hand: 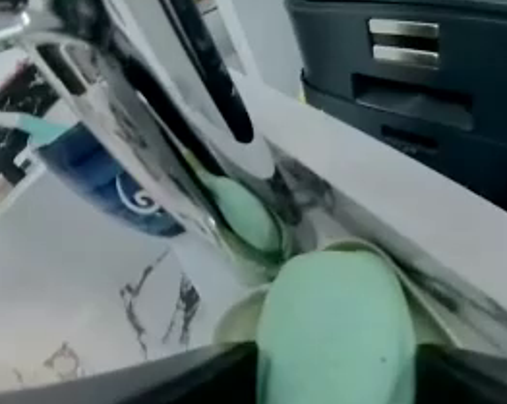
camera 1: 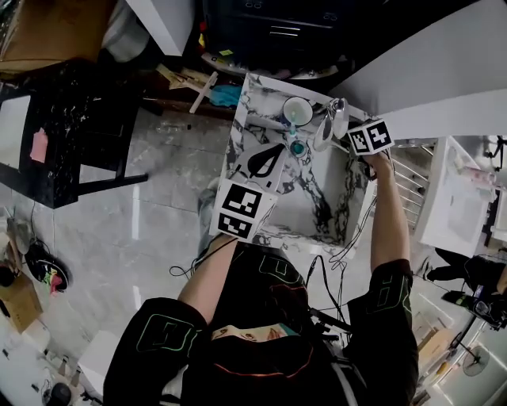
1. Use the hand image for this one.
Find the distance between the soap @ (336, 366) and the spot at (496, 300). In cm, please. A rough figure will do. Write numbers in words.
Six centimetres.
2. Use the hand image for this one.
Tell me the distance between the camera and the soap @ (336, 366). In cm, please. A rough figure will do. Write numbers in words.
Nine centimetres.
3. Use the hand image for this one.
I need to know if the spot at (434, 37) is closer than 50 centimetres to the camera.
Yes.
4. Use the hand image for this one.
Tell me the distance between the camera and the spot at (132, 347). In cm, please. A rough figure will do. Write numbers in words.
Thirty-one centimetres.
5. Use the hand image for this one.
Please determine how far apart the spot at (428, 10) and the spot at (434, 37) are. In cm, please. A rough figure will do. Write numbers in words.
Four centimetres.
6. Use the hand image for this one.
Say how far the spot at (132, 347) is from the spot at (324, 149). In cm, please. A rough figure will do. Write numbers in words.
Thirty-one centimetres.
